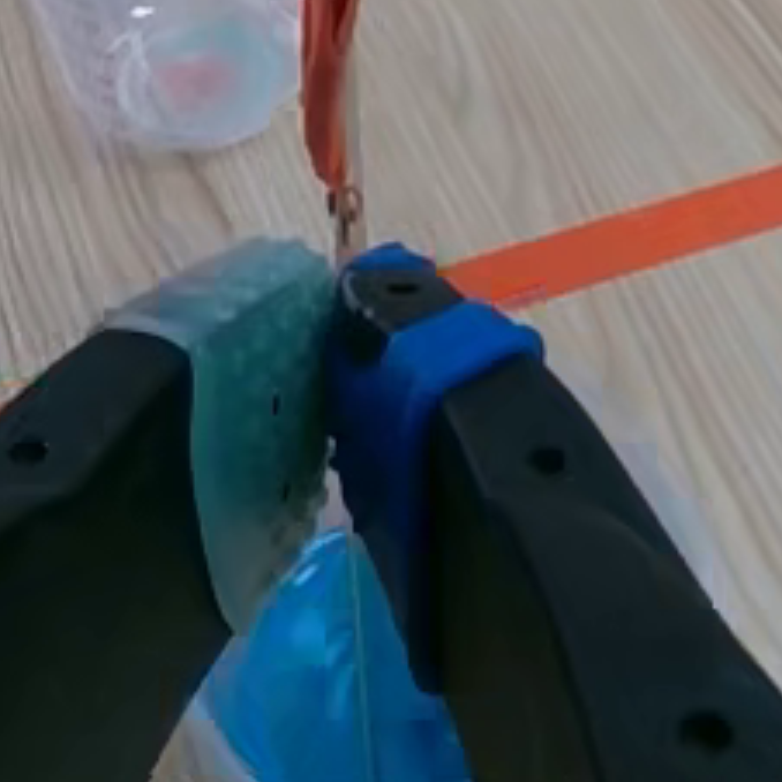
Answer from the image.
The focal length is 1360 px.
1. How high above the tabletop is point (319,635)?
Its height is 2.1 cm.
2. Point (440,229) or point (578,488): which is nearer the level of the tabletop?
Point (440,229) is lower.
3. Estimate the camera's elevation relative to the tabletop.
It's 30.6 cm up.
